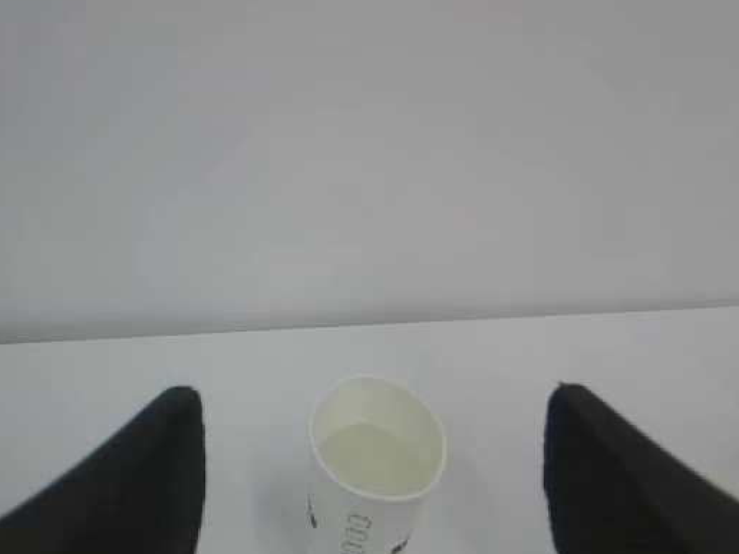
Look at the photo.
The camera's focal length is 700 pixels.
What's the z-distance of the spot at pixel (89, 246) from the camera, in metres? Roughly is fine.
About 0.58 metres.

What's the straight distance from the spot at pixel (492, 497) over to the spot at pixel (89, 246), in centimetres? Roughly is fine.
Straight line: 37 centimetres.

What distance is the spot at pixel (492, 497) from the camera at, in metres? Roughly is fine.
It's roughly 0.53 metres from the lens.

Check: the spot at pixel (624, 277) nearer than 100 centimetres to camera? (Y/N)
Y

